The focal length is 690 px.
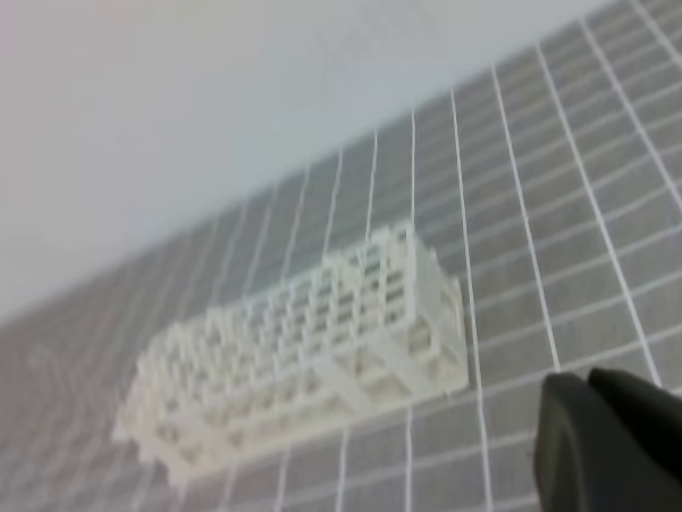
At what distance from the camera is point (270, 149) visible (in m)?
0.83

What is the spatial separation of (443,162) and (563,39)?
17.4cm

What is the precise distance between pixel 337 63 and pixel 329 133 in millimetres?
83

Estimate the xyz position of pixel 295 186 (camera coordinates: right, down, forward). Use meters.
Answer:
(-0.052, -0.080, 0.794)

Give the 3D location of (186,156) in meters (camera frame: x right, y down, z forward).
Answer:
(-0.189, -0.122, 0.849)

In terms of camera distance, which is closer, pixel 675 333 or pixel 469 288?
pixel 675 333

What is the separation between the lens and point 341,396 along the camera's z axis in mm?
433

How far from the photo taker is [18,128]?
32.80 inches

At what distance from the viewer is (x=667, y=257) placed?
404 mm

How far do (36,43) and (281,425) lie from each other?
0.54 metres

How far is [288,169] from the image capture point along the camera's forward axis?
0.84m

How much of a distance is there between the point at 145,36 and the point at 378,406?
0.51 m

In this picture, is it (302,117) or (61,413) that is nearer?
(61,413)

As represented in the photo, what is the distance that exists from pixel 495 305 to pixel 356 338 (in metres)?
0.11

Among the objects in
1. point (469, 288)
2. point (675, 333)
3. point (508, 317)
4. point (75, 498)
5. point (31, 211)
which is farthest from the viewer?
point (31, 211)

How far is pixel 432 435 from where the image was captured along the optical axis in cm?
40.5

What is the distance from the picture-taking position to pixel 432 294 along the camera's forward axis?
431mm

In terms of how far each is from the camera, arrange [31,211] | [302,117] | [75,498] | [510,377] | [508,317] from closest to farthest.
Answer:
[510,377] < [508,317] < [75,498] < [302,117] < [31,211]

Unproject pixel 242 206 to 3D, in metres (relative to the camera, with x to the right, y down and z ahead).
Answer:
(-0.122, -0.062, 0.850)

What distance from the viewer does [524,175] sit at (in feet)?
1.79

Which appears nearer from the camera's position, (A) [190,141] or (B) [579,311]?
(B) [579,311]

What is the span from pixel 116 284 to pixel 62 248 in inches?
4.60

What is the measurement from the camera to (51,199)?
899 mm
